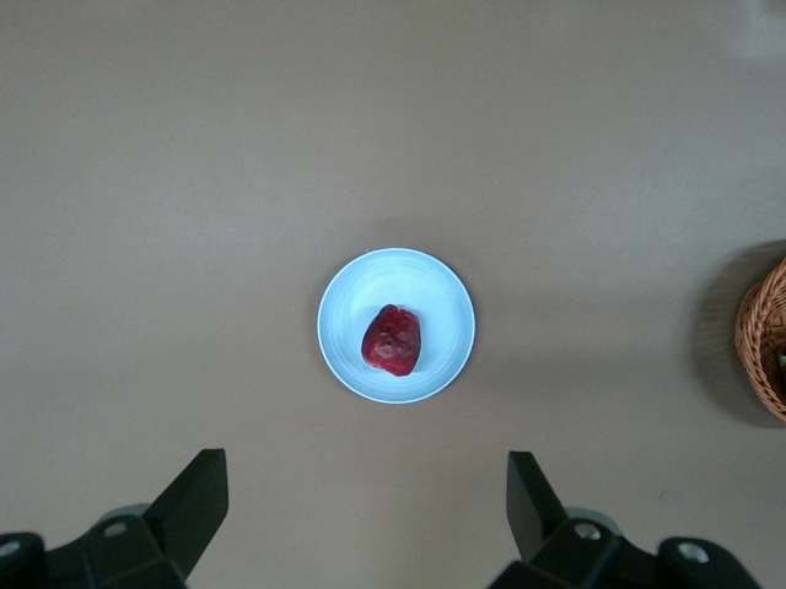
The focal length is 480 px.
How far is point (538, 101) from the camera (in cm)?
60.0
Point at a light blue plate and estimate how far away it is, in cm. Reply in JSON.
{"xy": [442, 307], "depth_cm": 61.4}
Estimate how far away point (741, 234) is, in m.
0.611
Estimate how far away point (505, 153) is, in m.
0.606
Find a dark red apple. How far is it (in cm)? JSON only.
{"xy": [393, 339], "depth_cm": 54.3}
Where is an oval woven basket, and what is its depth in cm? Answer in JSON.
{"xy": [762, 336], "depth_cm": 58.7}
